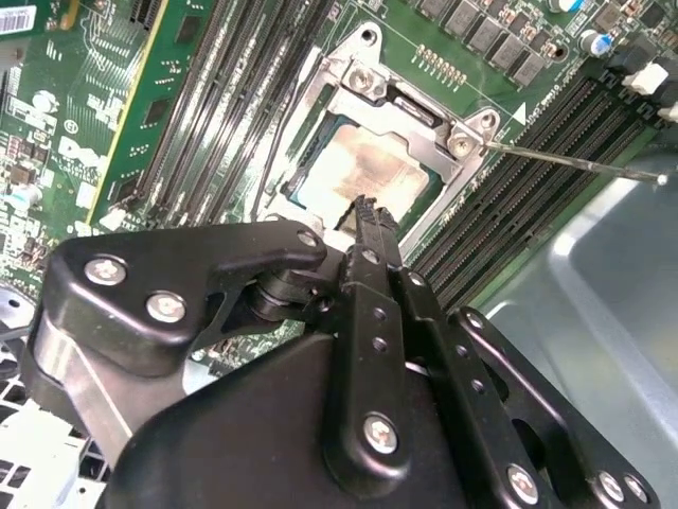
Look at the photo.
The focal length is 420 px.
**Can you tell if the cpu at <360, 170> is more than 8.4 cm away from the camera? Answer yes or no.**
yes

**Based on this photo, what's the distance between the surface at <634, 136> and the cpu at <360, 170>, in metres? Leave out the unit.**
0.109

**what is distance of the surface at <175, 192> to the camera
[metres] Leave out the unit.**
0.177

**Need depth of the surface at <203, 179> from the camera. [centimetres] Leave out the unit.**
17.4

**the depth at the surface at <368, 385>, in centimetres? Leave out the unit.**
7.1

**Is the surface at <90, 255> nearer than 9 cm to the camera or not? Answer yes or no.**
yes

